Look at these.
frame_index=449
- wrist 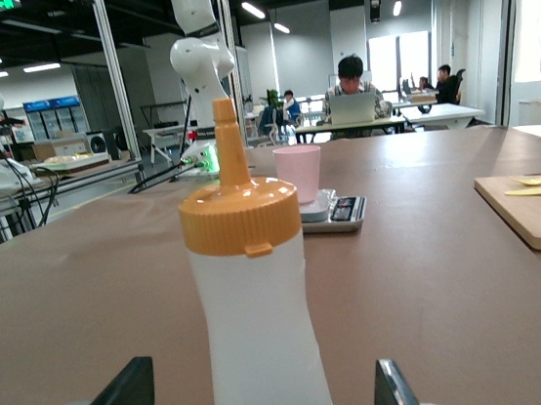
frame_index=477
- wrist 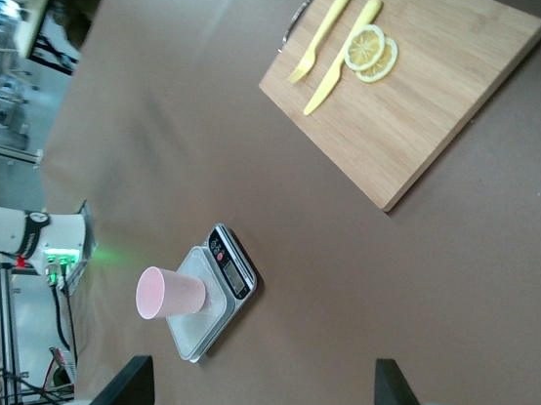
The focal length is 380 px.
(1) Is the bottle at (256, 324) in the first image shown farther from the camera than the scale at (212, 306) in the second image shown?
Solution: no
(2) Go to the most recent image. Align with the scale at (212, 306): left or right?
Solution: left
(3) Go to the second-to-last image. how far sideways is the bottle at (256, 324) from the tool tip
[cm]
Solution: left by 0.3 cm
